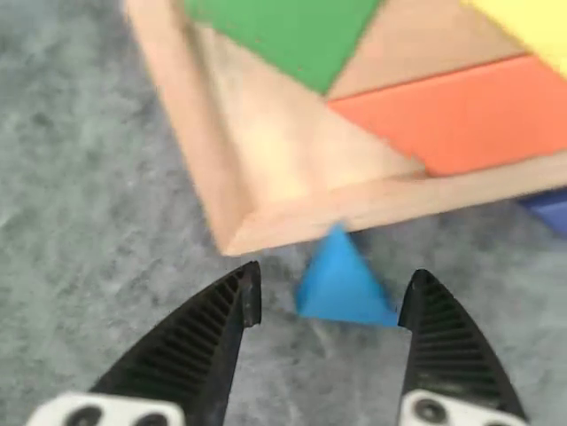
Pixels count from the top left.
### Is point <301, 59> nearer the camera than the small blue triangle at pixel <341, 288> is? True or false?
true

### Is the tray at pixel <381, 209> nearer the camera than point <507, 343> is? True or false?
true

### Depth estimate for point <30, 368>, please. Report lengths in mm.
about 146 mm

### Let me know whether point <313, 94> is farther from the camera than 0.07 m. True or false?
true

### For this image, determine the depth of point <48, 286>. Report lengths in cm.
about 13.3 cm

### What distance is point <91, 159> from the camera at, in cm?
about 11.5 cm

